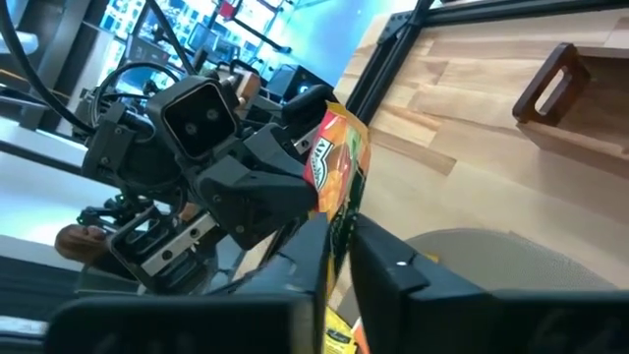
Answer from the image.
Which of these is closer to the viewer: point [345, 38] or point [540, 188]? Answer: point [540, 188]
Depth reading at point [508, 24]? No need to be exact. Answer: 39 cm
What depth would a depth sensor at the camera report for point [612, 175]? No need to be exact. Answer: 26 cm
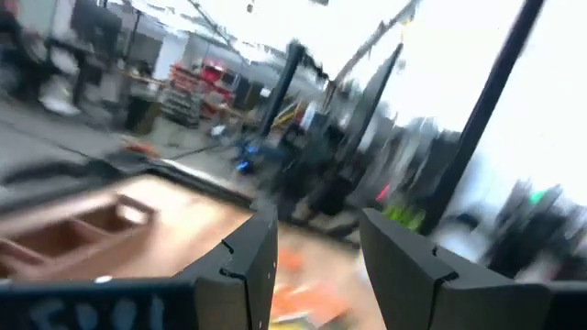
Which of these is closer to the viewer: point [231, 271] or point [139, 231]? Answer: point [231, 271]
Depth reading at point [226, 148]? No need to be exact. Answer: 385 cm
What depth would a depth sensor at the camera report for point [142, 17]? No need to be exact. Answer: 352 cm
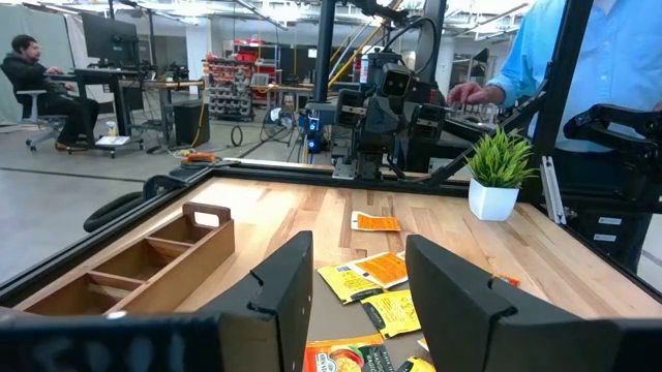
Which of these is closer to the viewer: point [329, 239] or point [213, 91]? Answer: point [329, 239]
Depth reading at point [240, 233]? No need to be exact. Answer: 49 cm
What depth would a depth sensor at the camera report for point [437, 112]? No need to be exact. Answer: 58 cm
